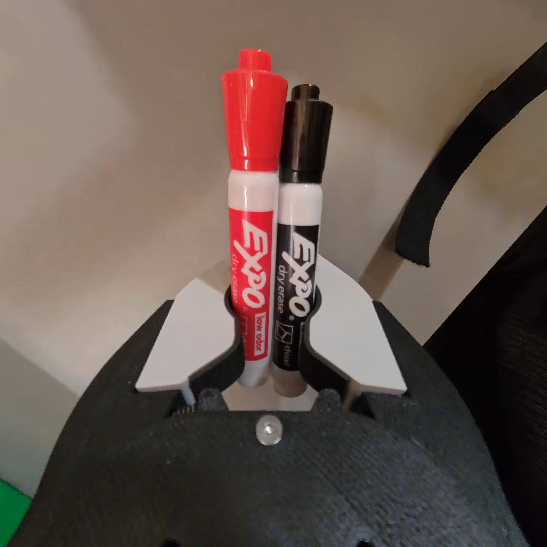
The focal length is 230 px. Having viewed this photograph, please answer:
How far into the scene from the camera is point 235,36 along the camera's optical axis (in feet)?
0.450

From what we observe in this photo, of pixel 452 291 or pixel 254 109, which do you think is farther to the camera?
pixel 452 291

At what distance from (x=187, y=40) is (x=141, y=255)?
0.133 m

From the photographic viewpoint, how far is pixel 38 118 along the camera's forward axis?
5.44 inches

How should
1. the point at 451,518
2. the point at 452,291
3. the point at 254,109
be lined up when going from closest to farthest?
the point at 451,518
the point at 254,109
the point at 452,291

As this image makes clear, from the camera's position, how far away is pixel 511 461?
18.5 centimetres

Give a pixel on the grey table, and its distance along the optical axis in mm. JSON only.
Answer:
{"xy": [103, 177], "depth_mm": 145}

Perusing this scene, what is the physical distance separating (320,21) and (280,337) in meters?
0.185

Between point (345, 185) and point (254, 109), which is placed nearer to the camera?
point (254, 109)

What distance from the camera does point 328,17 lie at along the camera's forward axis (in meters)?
0.138

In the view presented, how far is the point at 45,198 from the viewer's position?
0.476 feet

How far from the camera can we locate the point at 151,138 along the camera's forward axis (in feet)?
0.469

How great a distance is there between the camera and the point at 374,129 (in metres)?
0.148

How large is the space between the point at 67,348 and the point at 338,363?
0.188m

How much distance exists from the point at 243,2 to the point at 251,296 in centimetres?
17.4

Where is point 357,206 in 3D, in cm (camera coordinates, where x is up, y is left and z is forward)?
(4.5, -5.7, 15.5)

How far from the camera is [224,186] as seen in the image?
149 mm

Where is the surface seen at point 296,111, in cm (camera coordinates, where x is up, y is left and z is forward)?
(4.9, -0.7, 7.0)
